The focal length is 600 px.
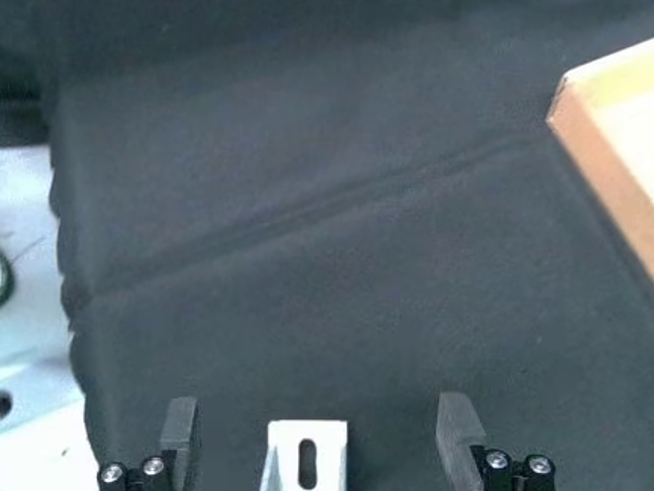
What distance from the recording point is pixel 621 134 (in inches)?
12.81

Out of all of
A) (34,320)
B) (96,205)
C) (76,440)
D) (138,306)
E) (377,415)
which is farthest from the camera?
(34,320)

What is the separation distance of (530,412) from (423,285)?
0.073 m

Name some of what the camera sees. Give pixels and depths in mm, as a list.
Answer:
- angle iron (303, 467): 271 mm

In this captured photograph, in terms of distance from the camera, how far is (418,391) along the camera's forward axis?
284mm

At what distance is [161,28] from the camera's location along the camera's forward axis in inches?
14.79

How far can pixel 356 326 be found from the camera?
297mm

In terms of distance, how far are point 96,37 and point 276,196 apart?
176mm

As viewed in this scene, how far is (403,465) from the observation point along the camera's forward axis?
27.3 centimetres

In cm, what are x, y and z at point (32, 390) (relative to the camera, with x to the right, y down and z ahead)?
(-38.8, 19.1, 76.5)

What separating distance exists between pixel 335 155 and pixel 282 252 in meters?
0.064

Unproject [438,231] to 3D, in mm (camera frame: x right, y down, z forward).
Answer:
(56, -8, 312)

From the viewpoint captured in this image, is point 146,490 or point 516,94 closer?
point 146,490

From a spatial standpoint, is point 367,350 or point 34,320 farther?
point 34,320

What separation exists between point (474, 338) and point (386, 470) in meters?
0.073

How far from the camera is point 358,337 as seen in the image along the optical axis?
295mm

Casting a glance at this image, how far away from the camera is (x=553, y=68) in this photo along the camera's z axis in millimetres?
345

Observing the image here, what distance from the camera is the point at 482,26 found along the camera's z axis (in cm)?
35.9
